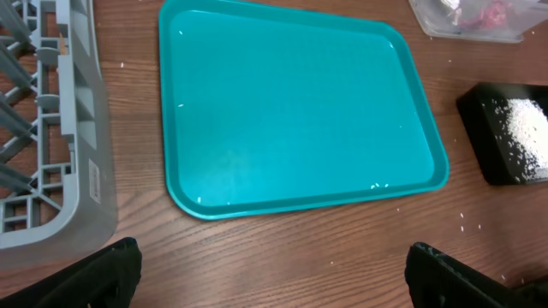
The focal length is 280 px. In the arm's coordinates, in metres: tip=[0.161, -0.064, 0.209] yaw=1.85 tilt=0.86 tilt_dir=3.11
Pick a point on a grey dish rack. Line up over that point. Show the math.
Grey dish rack: at (35, 239)
Going straight down, the gripper lands at: (202, 255)
Error right in the picture ≈ -0.111 m
Error up in the picture ≈ 0.007 m
Picture right, in the arm's axes = (cos(yaw), sin(yaw)) = (cos(1.85), sin(1.85)) = (-0.276, 0.961)
Picture up, in the arm's axes = (-sin(yaw), cos(yaw)) = (-0.961, -0.276)
Move = error right × picture right + error up × picture up = -0.111 × (-0.276, 0.961) + 0.007 × (-0.961, -0.276) = (0.024, -0.109) m
Target = tip + move = (0.161, -0.064) + (0.024, -0.109) = (0.185, -0.173) m
Length of the move = √(0.024² + (-0.109)²) = 0.112 m
Lined up before moving (within 0.02 m)? 0.112 ≥ 0.02, so no
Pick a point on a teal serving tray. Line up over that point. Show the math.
Teal serving tray: at (301, 131)
Going straight down, the gripper lands at: (202, 255)
Error right in the picture ≈ 0.116 m
Error up in the picture ≈ 0.160 m
Picture right, in the arm's axes = (cos(yaw), sin(yaw)) = (cos(1.85), sin(1.85)) = (-0.276, 0.961)
Picture up, in the arm's axes = (-sin(yaw), cos(yaw)) = (-0.961, -0.276)
Move = error right × picture right + error up × picture up = 0.116 × (-0.276, 0.961) + 0.160 × (-0.961, -0.276) = (-0.186, 0.067) m
Target = tip + move = (0.161, -0.064) + (-0.186, 0.067) = (-0.025, 0.003) m
Length of the move = √((-0.186)² + 0.067²) = 0.198 m
Lined up before moving (within 0.02 m)? 0.198 ≥ 0.02, so no
